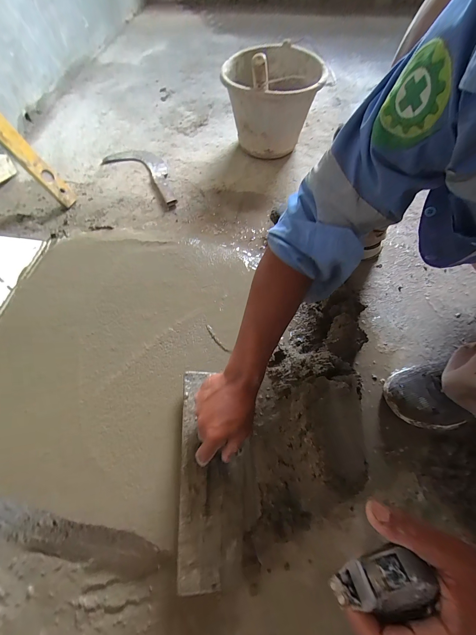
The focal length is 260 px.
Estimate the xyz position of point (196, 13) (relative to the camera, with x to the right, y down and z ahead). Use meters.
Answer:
(-0.206, -1.498, 1.295)

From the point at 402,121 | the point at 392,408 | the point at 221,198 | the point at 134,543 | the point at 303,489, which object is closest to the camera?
the point at 402,121

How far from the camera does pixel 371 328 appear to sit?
0.576 m

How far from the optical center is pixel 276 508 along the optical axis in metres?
0.412

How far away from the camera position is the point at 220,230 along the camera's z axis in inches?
28.55

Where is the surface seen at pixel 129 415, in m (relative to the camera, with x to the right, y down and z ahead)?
(-0.199, 0.179, 0.481)

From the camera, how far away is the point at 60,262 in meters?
0.647

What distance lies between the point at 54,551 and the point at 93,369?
0.288 m

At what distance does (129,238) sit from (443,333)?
76.8 cm

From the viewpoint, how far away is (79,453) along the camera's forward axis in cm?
45.3

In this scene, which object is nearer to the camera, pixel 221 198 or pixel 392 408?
pixel 392 408

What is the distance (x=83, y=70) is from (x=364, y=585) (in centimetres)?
170.1

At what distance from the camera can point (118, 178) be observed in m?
0.834

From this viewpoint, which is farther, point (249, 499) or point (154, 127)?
point (154, 127)

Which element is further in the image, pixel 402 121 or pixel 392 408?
pixel 392 408

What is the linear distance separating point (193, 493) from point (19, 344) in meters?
0.468

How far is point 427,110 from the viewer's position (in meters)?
0.202

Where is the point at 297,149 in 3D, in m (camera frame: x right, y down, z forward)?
(0.193, -0.541, 0.848)

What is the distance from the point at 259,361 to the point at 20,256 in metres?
0.673

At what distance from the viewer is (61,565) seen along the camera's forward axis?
41.0 cm

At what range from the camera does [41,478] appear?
1.433 ft

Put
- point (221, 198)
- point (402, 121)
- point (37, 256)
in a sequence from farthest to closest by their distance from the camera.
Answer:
point (221, 198)
point (37, 256)
point (402, 121)

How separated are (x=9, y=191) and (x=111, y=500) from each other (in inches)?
37.68
